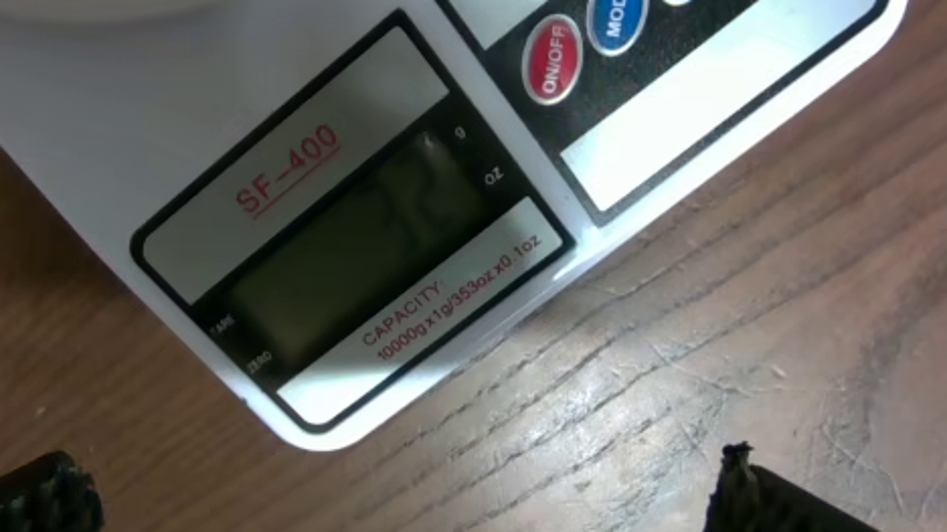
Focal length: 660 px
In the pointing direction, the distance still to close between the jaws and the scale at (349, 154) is 4.9 centimetres.
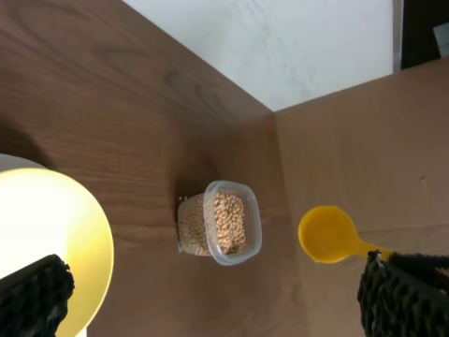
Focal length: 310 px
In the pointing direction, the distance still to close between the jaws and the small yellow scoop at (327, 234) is 21.5 centimetres.
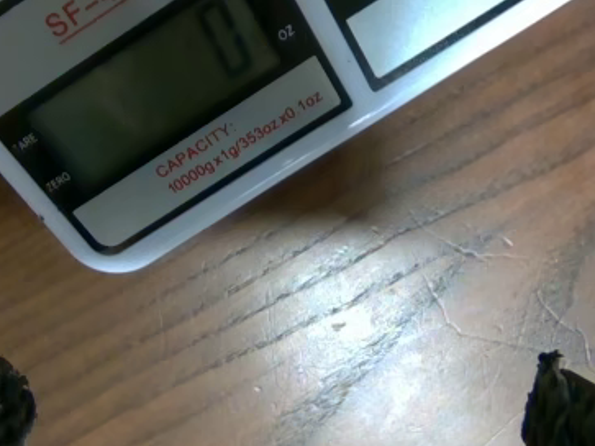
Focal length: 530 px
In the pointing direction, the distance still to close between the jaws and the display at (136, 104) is 4.2 centimetres.
